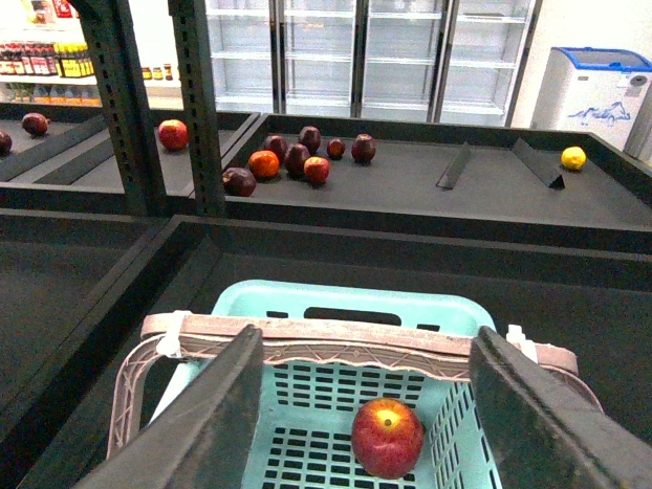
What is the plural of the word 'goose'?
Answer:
Geese
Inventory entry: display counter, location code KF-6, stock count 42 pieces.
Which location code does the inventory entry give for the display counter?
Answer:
KF-6
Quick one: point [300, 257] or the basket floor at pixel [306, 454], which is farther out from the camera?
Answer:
Point [300, 257] sits farther back.
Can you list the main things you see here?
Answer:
Basket, round fruits, dark counters, shelves, bottles, freezer
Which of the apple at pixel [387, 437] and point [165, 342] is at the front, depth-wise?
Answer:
Point [165, 342] is the nearer one.
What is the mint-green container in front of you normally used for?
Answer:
It is normally used for carrying items, such as shopping.
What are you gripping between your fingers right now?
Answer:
Nothing, as far as I can see
